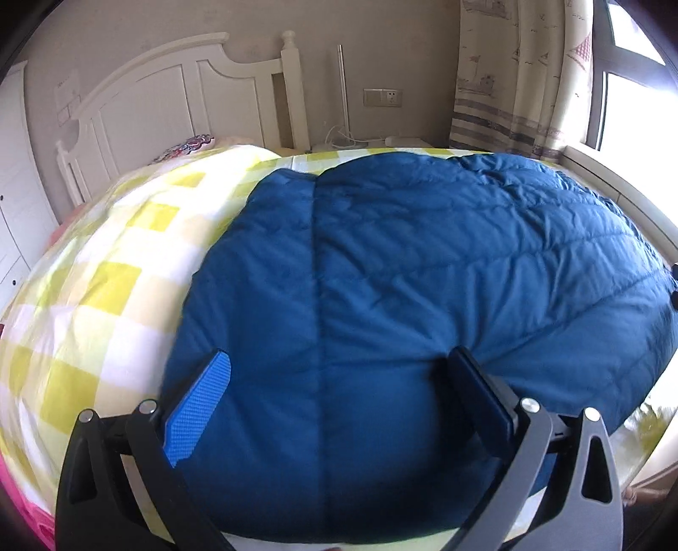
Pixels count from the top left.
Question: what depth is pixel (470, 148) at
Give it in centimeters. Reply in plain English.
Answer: Seen from the camera, pixel (470, 148) lies at a depth of 83.1 centimeters.

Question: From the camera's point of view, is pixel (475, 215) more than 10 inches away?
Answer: no

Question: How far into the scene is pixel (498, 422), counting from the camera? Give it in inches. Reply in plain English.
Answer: Pixel (498, 422) is at a depth of 2.5 inches.

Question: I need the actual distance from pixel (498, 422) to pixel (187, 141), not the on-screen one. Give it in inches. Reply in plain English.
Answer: A string stretched from pixel (498, 422) to pixel (187, 141) would measure 47.0 inches.

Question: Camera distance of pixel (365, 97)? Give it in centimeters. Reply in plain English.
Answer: Pixel (365, 97) has a depth from the camera of 97.2 centimeters.

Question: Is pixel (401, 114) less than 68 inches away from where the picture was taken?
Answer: yes

